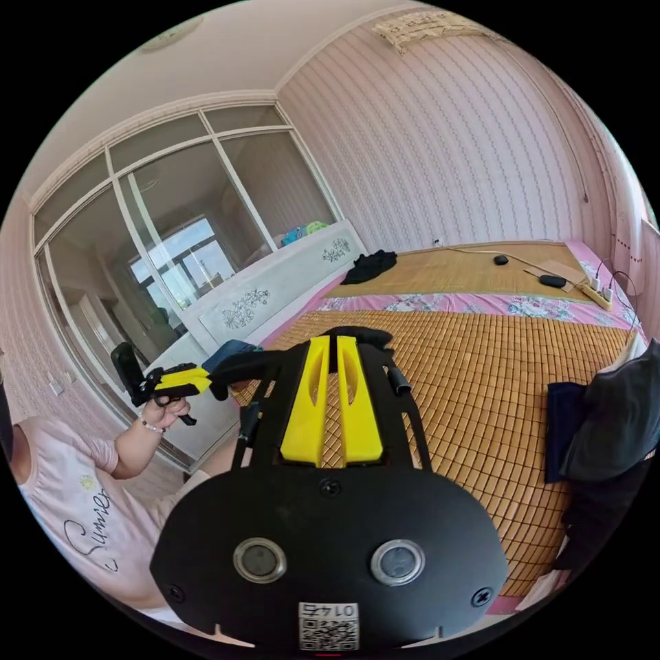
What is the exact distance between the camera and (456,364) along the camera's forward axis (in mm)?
509

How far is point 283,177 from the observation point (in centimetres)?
157.9

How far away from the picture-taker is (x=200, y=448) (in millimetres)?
1228

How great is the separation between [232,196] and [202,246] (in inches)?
21.06

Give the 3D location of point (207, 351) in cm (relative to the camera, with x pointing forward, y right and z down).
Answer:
(118.3, -84.2, 11.7)

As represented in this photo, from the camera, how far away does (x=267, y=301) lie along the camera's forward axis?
141.7 centimetres

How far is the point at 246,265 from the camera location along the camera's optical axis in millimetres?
1482

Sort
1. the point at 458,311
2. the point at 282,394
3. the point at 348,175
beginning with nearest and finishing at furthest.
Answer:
the point at 282,394, the point at 458,311, the point at 348,175

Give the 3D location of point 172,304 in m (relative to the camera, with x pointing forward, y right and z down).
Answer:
(1.062, -1.070, -0.206)

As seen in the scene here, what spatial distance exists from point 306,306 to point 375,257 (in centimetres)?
79.9

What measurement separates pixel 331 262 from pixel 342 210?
0.67m

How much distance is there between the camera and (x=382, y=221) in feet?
5.41

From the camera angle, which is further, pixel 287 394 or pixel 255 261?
pixel 255 261

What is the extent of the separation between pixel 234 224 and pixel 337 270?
1.02m

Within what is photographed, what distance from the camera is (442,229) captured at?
135.5 centimetres

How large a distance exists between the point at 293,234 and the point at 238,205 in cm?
61.3

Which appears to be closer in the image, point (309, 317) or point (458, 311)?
point (458, 311)

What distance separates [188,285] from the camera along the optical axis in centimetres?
122.0

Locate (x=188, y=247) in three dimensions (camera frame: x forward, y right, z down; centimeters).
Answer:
(119.1, -111.0, -68.7)

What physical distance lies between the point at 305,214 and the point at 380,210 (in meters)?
0.79

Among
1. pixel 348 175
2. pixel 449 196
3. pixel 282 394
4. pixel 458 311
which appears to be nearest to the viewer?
pixel 282 394

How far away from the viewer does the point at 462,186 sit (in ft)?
3.30
